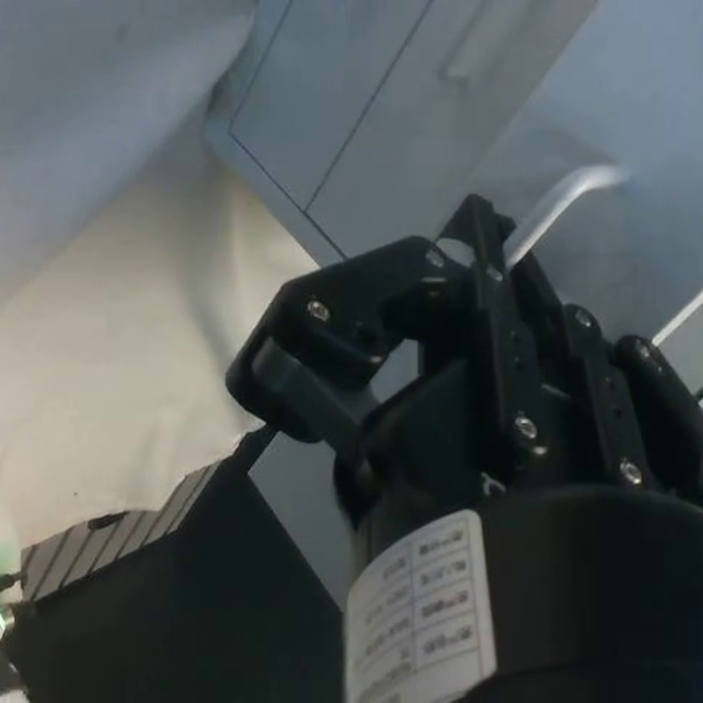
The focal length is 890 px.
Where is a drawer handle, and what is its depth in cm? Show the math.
Location: (492, 22)
Edges: (468, 25), (500, 48)
Apparent size = sqrt((500 - 468)**2 + (48 - 25)**2) = 39 px
Real size ~ 2.0 cm
Distance from the camera = focal length * real size / apparent size = 890 * 2.0 / 39 = 45.6 cm
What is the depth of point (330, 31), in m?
0.487
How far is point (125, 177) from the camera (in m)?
0.511
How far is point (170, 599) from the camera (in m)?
1.148
